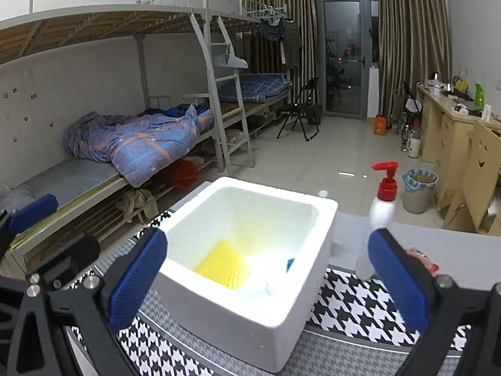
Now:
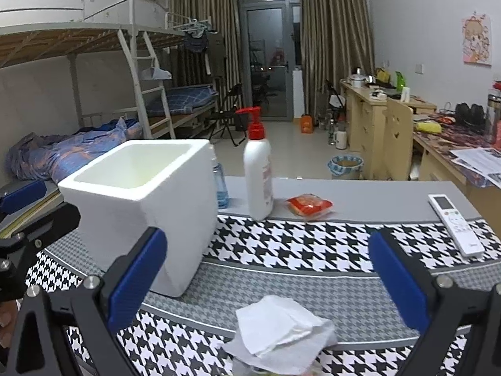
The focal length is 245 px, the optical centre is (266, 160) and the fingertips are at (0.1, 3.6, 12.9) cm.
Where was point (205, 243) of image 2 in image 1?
[309, 310]
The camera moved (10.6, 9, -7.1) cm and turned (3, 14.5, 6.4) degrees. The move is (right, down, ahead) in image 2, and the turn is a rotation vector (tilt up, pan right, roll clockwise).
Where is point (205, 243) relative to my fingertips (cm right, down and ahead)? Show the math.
Match in image 1: (309, 310)
Lens distortion: too large to triangulate
Estimated depth ≈ 35.8 cm
Right of the camera ≈ -9.6 cm
Down from the camera ≈ 13.1 cm
From the fingertips = (right, down, depth) − fingertips = (-9.6, 13.1, 35.8) − (0.1, 3.6, 12.9) = (-9.7, 9.5, 22.9) cm
Would the fingertips close on that exact spot? no
